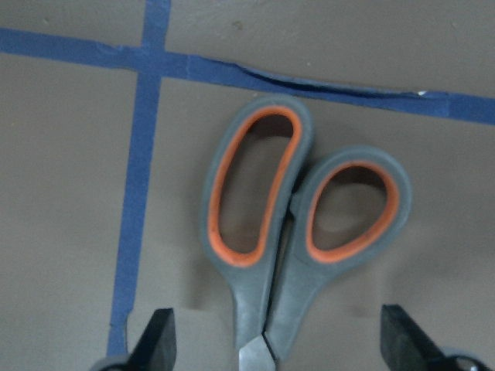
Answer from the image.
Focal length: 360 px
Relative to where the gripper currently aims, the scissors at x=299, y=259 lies 1 cm to the right and 3 cm up.
